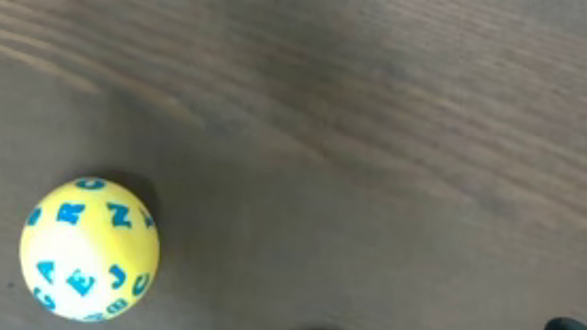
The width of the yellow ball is 64 mm.
